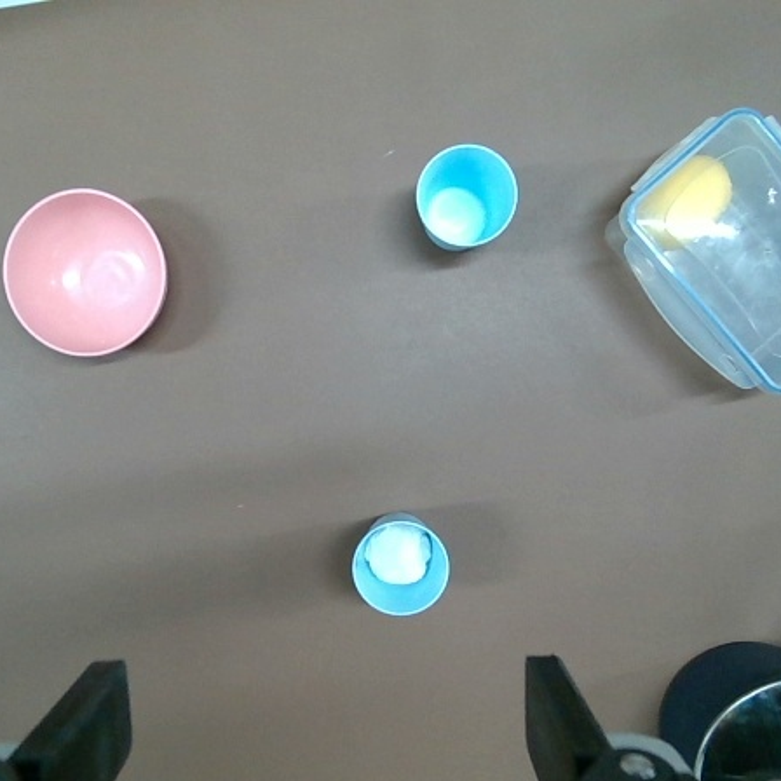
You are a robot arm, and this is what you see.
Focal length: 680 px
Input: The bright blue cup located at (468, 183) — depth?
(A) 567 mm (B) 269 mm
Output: (A)
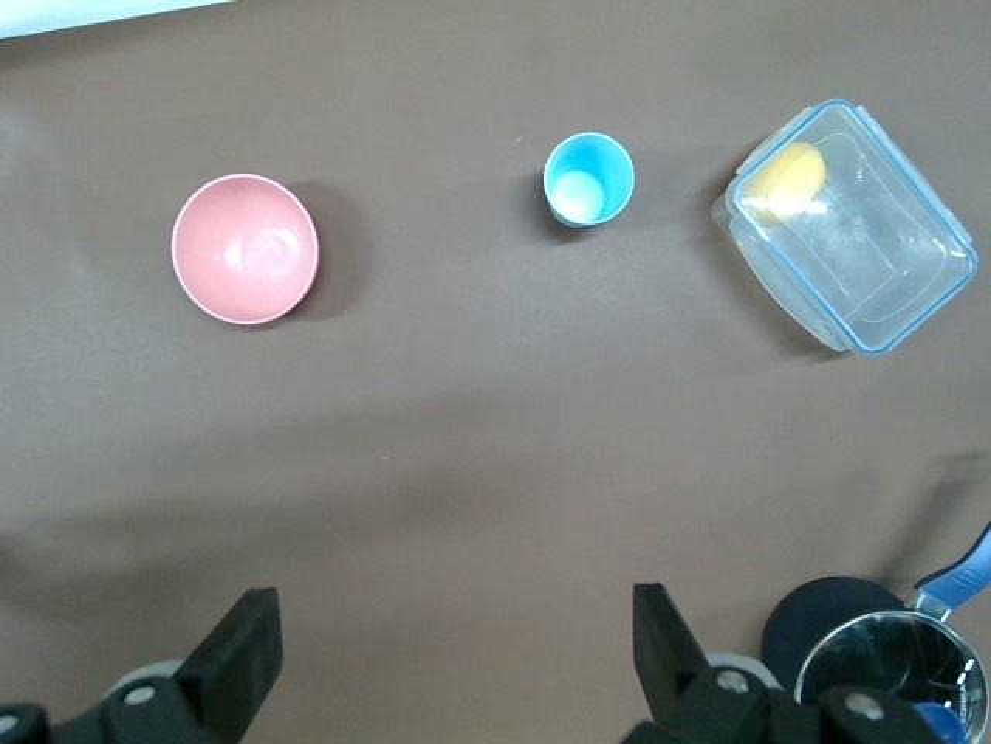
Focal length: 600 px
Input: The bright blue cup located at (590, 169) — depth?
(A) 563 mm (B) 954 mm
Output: (A)
